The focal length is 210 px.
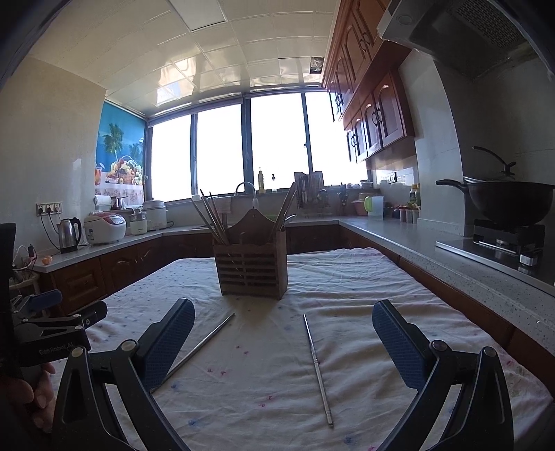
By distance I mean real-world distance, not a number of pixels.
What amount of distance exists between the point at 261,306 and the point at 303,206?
1530mm

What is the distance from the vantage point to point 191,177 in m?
2.241

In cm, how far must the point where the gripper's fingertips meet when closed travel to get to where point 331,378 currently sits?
14.4

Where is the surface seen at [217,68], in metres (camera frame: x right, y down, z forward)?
(-0.610, -1.607, 1.487)

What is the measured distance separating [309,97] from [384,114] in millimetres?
1365

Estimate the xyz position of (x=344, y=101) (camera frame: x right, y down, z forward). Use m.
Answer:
(0.498, -1.086, 1.388)

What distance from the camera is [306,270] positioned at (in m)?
0.588

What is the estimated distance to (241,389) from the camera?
18.6cm

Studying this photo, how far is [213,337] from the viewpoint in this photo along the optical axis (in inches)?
11.45

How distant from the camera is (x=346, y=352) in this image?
23.4 cm

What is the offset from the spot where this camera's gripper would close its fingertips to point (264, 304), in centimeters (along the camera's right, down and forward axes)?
(-3.5, 9.1, 27.0)

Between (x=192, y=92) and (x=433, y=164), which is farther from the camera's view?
(x=192, y=92)

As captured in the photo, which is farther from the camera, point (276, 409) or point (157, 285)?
point (157, 285)

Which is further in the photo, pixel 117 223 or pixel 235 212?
pixel 235 212

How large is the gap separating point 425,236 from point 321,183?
1.301 m

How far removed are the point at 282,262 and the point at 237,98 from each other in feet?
7.765

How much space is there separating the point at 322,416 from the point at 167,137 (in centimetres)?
288.8

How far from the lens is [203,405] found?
0.517ft

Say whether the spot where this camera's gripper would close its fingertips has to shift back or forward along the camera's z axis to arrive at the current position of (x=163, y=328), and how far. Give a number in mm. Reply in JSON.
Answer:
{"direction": "back", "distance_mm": 54}

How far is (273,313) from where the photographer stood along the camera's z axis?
1.196 feet

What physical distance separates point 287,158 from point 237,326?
2094 millimetres

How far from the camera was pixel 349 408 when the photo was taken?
0.479ft

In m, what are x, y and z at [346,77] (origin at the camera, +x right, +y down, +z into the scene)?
(0.477, -1.184, 1.197)

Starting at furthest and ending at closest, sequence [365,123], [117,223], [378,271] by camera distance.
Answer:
[365,123], [117,223], [378,271]

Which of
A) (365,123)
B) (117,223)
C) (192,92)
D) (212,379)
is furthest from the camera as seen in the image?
(192,92)

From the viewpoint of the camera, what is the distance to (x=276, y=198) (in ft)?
6.640

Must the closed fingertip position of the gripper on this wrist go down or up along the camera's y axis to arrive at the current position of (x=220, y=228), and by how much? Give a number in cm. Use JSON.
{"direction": "up", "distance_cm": 5.8}
